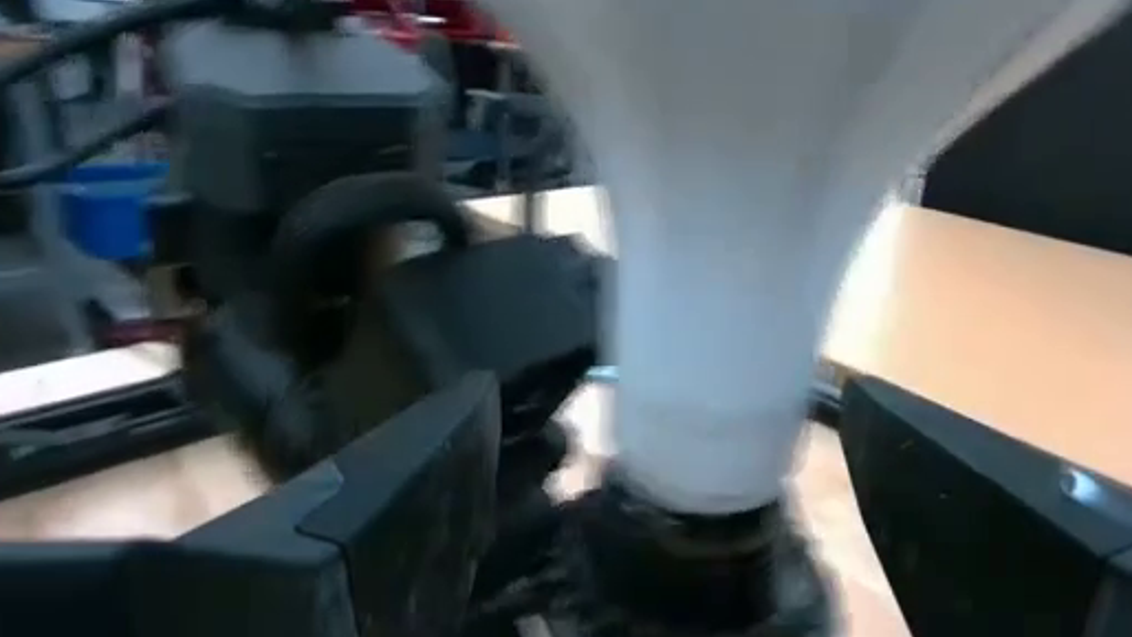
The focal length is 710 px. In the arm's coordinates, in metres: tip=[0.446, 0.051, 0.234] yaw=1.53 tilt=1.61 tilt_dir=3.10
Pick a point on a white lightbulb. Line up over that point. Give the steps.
White lightbulb: pixel (774, 25)
Going straight down, the gripper lands at: (672, 399)
Error right in the image ≈ 0.008 m
Error up in the image ≈ -0.020 m, after correcting for the viewing angle (in raw pixels, the point is above the landing spot)
Image right, in the arm's axes = (cos(yaw), sin(yaw)) = (cos(1.53), sin(1.53)) = (0.041, 0.999)
Image up, in the arm's axes = (-sin(yaw), cos(yaw)) = (-0.999, 0.041)
Move = error right × image right + error up × image up = 0.008 × (0.041, 0.999) + (-0.020) × (-0.999, 0.041) = (0.020, 0.007) m
New position = tip + move = (0.446, 0.051) + (0.020, 0.007) = (0.466, 0.058) m
Distance to move = √(0.020² + 0.007²) = 0.021 m
Already lined up (within 0.02 m)? 0.021 ≥ 0.02, so no
